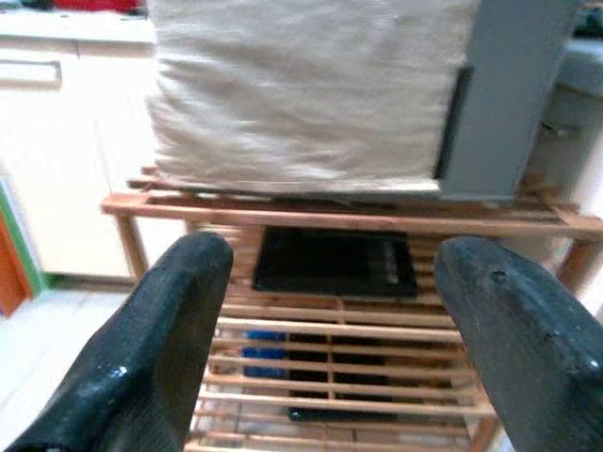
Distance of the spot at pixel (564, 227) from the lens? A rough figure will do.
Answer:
It's roughly 45 centimeters from the lens.
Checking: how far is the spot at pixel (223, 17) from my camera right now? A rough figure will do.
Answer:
Around 38 centimeters.
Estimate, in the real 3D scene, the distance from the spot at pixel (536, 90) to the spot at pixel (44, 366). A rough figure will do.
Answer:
approx 127 centimeters
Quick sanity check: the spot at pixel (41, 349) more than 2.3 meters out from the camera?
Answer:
no
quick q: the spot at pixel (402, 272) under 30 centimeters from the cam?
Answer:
no
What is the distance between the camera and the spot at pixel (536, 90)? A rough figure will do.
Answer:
39 centimeters, roughly.
